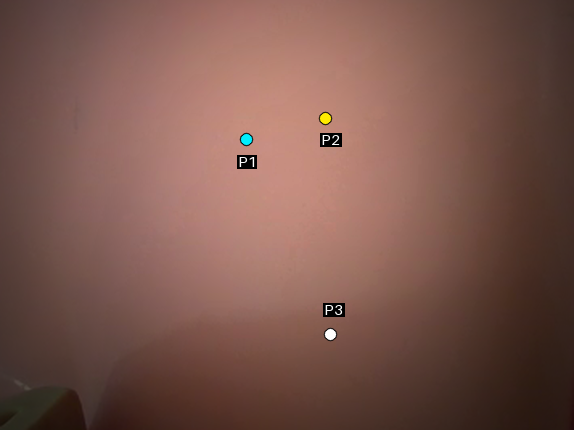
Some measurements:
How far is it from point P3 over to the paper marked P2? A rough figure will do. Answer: 3 centimetres
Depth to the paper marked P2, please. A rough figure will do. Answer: 8 centimetres
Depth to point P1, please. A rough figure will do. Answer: 9 centimetres
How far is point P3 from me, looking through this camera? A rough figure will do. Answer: 8 centimetres
